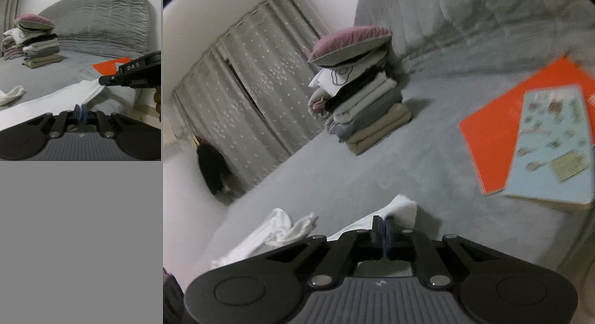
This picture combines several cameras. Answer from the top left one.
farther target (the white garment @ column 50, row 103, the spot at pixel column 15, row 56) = spot at pixel column 15, row 56
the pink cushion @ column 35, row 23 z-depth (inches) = 26.5
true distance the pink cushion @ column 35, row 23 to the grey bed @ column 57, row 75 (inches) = 28.7
